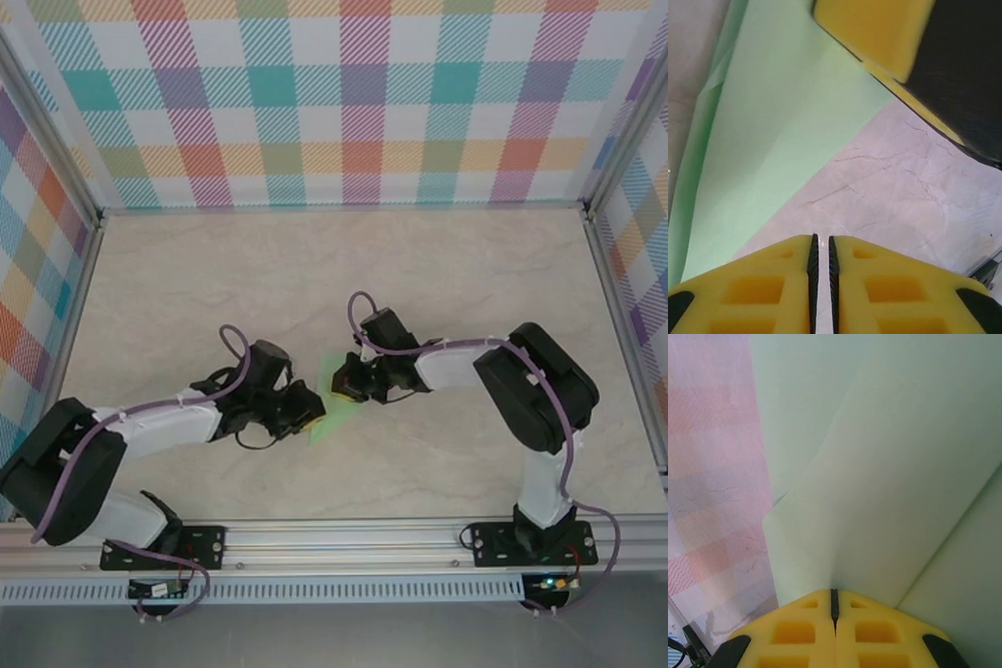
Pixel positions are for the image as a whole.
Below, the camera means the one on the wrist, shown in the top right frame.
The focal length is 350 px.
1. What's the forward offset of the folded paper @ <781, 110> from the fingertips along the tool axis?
4.1 centimeters
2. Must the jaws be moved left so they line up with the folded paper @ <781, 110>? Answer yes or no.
yes
